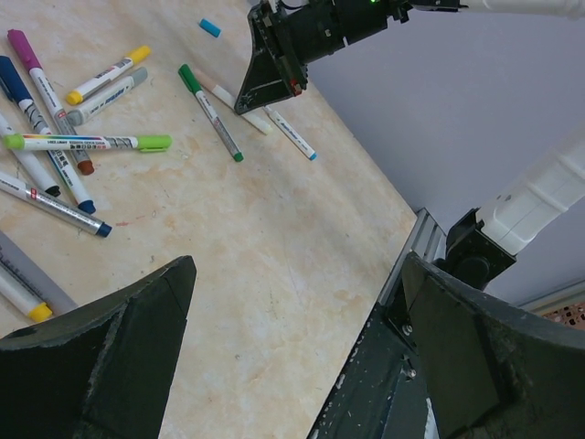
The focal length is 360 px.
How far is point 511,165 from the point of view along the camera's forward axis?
68.3 cm

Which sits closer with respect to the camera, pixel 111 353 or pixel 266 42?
pixel 111 353

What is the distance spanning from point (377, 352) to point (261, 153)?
279mm

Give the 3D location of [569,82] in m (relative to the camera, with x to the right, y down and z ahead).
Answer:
(0.461, -0.233, 0.599)

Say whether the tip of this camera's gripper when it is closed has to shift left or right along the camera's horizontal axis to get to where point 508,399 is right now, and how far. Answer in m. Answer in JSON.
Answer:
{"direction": "right", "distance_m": 0.043}

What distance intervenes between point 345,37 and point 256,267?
10.97 inches

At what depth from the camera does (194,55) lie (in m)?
0.480

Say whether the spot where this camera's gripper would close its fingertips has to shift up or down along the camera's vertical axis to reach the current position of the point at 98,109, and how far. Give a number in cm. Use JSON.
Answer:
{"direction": "up", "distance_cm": 11.6}

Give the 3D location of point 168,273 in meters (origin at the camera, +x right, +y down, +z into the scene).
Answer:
(-0.044, 0.018, 0.122)

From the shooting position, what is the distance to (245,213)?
1.242ft

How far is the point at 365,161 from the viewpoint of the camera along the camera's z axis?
70.2 centimetres

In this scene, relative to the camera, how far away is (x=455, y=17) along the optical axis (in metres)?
0.637

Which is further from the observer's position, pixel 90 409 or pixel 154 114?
pixel 154 114

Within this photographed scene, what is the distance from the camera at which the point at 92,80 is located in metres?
0.318

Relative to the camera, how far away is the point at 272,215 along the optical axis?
409 mm

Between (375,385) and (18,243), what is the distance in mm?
333

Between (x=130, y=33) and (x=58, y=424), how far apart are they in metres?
0.449

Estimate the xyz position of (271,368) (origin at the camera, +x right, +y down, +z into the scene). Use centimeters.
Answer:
(-2.2, 12.3, 29.6)

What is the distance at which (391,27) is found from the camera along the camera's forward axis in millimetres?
687

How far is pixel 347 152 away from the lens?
66.8cm

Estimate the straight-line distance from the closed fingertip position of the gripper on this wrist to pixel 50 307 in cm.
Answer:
15.9

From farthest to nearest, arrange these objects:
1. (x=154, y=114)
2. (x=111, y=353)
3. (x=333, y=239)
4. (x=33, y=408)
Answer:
(x=333, y=239), (x=154, y=114), (x=111, y=353), (x=33, y=408)

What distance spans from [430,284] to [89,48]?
1.286 ft

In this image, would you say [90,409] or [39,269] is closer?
[90,409]

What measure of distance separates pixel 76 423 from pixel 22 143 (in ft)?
0.725

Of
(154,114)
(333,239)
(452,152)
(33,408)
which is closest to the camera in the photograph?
(33,408)

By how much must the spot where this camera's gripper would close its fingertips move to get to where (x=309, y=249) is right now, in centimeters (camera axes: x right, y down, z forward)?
(1.3, 1.5, 27.2)
